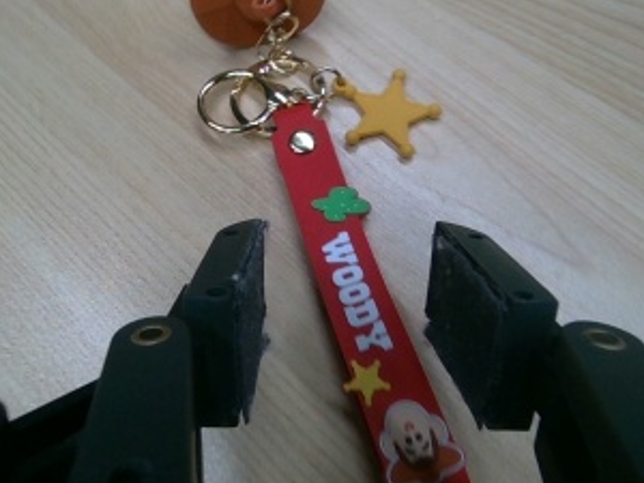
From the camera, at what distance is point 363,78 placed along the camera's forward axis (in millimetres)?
147

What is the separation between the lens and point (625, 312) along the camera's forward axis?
119 mm

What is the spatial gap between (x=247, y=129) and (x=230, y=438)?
0.085 meters

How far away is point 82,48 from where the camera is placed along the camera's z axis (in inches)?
6.15

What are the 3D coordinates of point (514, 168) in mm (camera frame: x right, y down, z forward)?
(55, -21, 135)

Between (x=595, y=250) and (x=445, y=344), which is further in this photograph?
(x=595, y=250)

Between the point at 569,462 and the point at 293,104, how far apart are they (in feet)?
0.371

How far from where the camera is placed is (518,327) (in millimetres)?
72

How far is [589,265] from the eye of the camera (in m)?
0.124

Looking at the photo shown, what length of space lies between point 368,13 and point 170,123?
75 mm

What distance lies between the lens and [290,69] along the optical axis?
14.8 centimetres

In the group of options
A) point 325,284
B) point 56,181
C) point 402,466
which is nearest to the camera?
point 402,466

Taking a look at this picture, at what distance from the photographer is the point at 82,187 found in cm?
13.7

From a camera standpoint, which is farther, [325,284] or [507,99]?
[507,99]

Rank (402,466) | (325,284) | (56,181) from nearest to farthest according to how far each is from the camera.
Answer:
(402,466), (325,284), (56,181)

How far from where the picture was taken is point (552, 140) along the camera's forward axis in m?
0.137

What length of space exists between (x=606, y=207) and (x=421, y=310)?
0.194ft

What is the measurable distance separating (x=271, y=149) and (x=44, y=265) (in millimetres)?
73

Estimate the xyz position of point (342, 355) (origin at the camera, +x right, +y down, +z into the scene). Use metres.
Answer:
(0.005, 0.028, 0.113)

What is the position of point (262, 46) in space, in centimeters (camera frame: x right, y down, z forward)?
(-1.9, -6.4, 15.1)

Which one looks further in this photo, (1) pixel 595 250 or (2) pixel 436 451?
(1) pixel 595 250

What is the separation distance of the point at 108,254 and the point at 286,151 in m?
0.058

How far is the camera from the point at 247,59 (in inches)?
5.98
